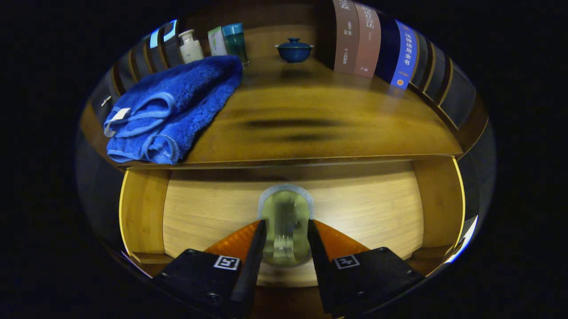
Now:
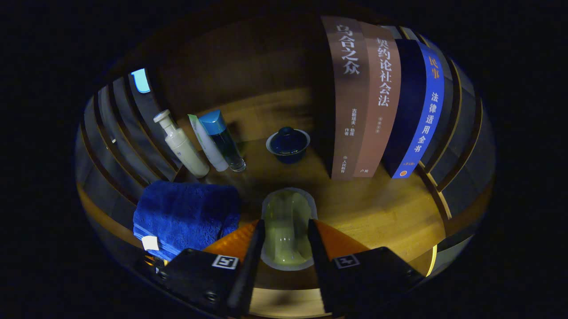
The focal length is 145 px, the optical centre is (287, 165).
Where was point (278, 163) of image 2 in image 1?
[282, 63]
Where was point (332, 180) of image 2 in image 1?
[335, 71]
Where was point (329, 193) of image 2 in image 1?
[333, 79]
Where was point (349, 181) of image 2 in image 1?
[351, 76]
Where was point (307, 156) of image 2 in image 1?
[310, 61]
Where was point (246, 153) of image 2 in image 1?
[252, 61]
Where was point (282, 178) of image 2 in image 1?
[285, 70]
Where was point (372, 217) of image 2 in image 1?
[379, 99]
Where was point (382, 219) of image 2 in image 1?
[389, 103]
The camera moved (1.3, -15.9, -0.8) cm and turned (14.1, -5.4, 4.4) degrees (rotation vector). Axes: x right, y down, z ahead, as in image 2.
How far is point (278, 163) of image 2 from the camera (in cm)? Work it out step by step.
Match in image 1: (282, 63)
Lens distortion: too large to triangulate
Estimated depth ≈ 27.2 cm
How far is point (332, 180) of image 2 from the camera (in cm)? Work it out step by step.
Match in image 1: (335, 71)
Lens distortion: too large to triangulate
Estimated depth ≈ 22.4 cm
